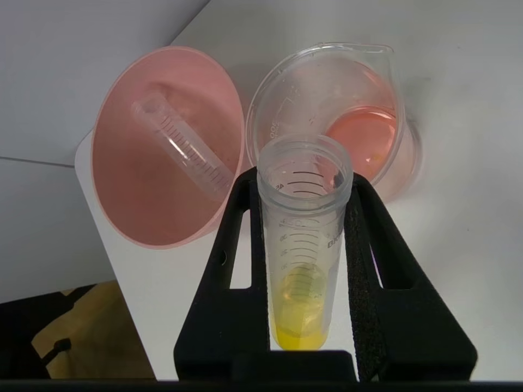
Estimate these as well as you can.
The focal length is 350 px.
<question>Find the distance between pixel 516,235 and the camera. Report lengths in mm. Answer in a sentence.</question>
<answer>The distance between the lens and pixel 516,235 is 218 mm.</answer>
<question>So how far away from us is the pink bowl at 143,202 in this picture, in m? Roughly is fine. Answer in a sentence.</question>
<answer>The pink bowl at 143,202 lies at roughly 0.31 m from the camera.</answer>
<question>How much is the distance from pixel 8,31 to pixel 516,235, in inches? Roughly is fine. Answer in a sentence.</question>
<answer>The segment joining pixel 8,31 and pixel 516,235 has a length of 15 in.</answer>
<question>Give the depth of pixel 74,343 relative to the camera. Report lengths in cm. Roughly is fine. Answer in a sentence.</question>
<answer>Pixel 74,343 has a depth from the camera of 165 cm.</answer>
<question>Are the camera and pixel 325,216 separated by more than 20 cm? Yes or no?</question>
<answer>No.</answer>
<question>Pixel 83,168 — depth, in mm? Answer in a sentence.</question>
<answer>Along the camera's viewing axis, pixel 83,168 is 422 mm out.</answer>
